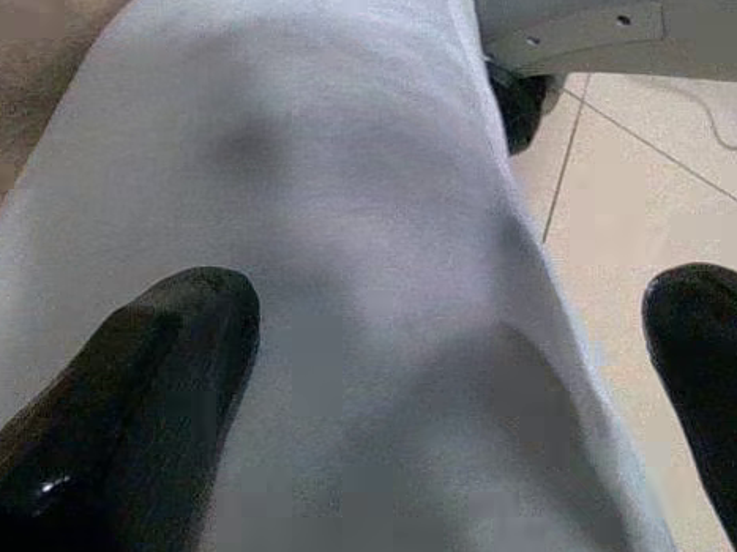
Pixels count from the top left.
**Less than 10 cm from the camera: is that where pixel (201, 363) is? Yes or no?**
yes

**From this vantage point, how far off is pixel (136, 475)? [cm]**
~6.7 cm

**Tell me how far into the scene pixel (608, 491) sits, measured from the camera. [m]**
~0.104 m

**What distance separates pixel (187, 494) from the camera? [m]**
~0.078 m

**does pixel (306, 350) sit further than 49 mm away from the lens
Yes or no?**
yes

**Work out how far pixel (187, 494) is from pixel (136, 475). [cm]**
~1.3 cm

